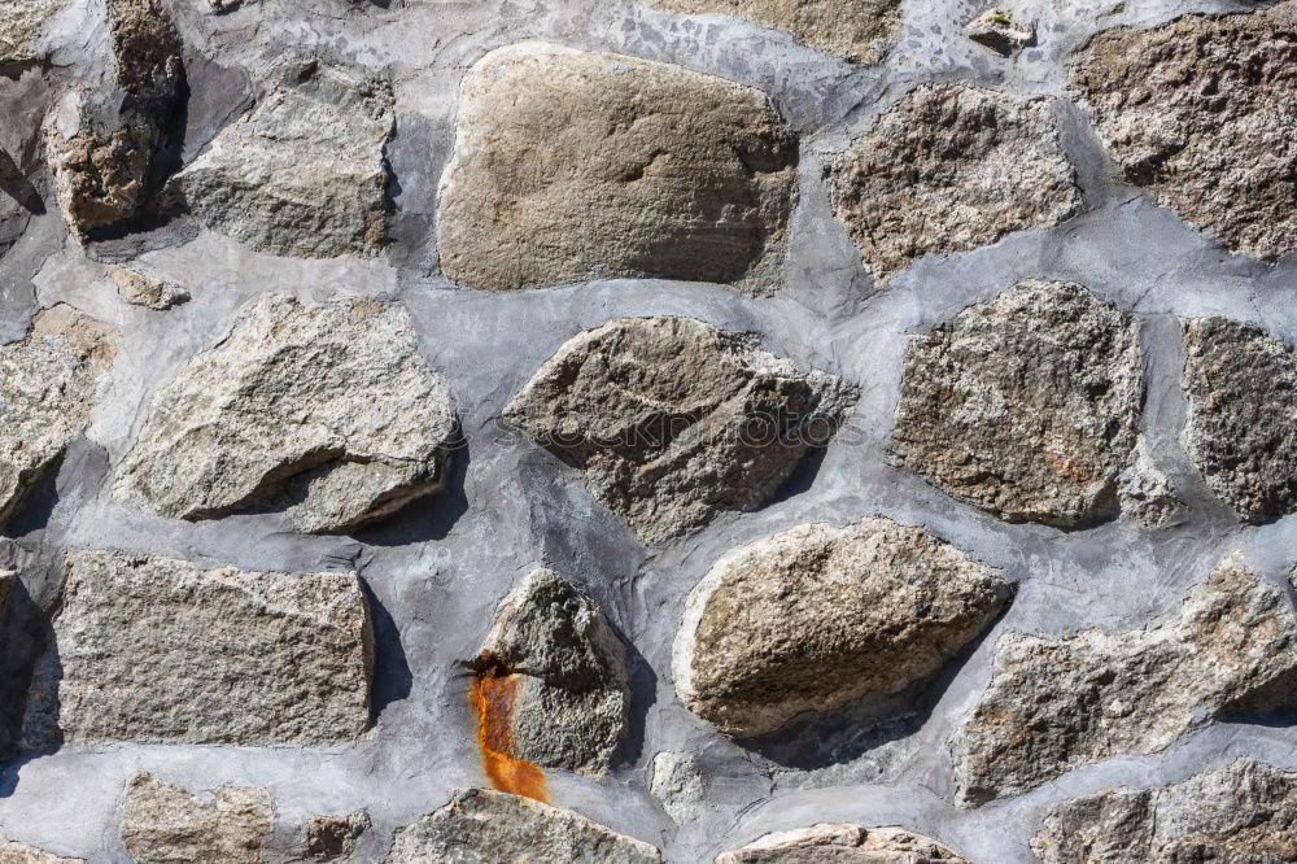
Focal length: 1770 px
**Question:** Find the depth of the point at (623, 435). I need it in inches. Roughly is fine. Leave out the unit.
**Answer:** 61

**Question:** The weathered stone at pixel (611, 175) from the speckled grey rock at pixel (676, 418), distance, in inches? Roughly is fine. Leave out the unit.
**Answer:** 9

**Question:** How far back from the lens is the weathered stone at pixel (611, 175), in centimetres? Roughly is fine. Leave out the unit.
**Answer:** 154

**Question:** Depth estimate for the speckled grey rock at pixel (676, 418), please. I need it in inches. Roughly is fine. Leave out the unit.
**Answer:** 61

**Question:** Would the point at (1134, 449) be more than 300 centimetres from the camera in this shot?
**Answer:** no

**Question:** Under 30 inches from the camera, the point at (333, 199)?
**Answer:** no

